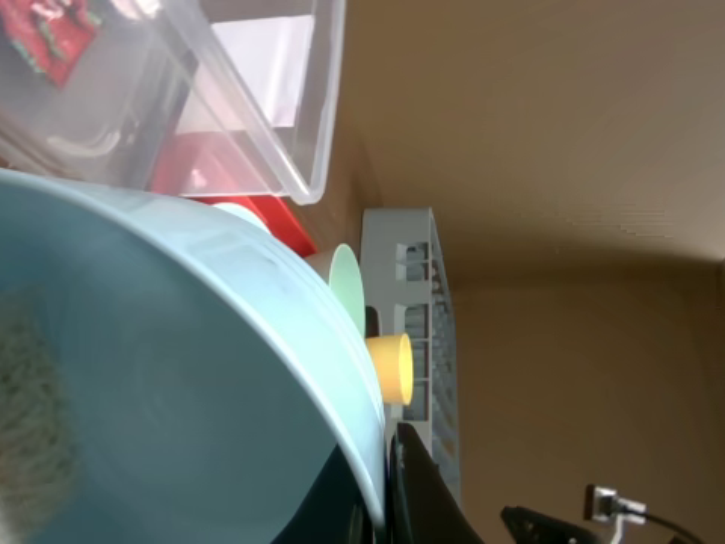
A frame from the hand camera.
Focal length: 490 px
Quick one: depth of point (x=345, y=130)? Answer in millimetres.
653 millimetres
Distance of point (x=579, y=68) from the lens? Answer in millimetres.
591 millimetres
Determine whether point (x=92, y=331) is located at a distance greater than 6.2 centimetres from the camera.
yes
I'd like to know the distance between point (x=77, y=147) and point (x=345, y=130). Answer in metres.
0.469 metres
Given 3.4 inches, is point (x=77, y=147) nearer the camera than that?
no
